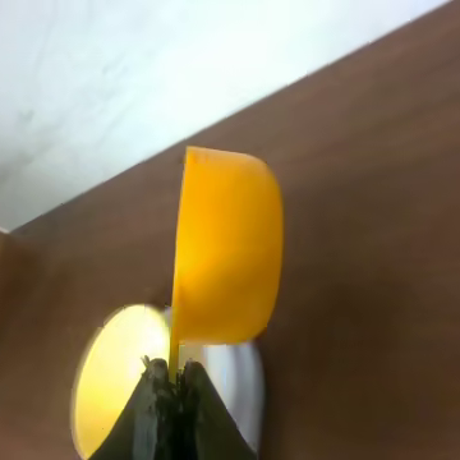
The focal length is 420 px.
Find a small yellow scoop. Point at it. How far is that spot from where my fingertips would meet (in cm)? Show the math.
Where the fingertips would meet: at (180, 381), depth ≈ 9.5 cm
Small yellow scoop: at (229, 224), depth ≈ 10.0 cm
Ahead = object depth - fingertip depth = 10.0 - 9.5 = 0.5 cm
Right of the fingertips ≈ 1.2 cm
Down from the fingertips ≈ -3.6 cm
Distance = sqrt(ahead^2 + right^2 + down^2) = sqrt(0.5^2 + 1.2^2 + (-3.6)^2) = 3.8 cm
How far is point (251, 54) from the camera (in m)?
0.437
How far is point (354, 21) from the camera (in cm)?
38.0
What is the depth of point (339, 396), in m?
0.272
